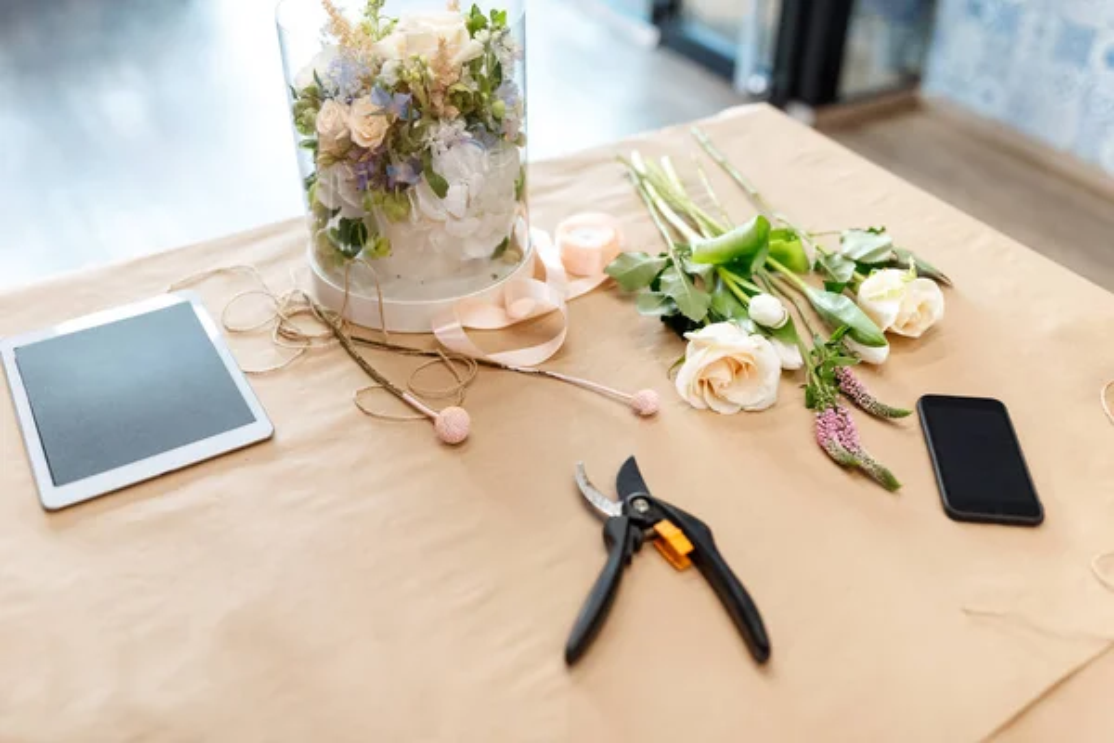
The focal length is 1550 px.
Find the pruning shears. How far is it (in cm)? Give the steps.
Location: (671, 545)
Edges: (576, 483), (769, 641)
Apparent size = √((769 − 576)² + (641 − 483)²) = 249 px
Actual size ≈ 19.5 cm
Depth = focal length × actual size ÷ apparent size = 1550 × 19.5 ÷ 249 = 121.4 cm
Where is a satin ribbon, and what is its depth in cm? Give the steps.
Location: (535, 292)
Edges: (453, 351), (617, 227)
Apparent size = √((617 − 453)² + (351 − 227)²) = 206 px
Actual size ≈ 19.2 cm
Depth = focal length × actual size ÷ apparent size = 1550 × 19.2 ÷ 206 = 144.5 cm
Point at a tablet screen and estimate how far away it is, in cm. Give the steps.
Location: (127, 392)
Edges: (32, 409), (229, 374)
Apparent size = √((229 − 32)² + (409 − 374)²) = 200 px
Actual size ≈ 17.4 cm
Depth = focal length × actual size ÷ apparent size = 1550 × 17.4 ÷ 200 = 134.8 cm
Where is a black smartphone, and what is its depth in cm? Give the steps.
Location: (979, 461)
Edges: (938, 396), (1018, 524)
Apparent size = √((1018 − 938)² + (524 − 396)²) = 151 px
Actual size ≈ 12.7 cm
Depth = focal length × actual size ÷ apparent size = 1550 × 12.7 ÷ 151 = 130.4 cm
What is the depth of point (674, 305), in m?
1.437
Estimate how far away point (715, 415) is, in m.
1.355
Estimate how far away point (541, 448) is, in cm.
131.6
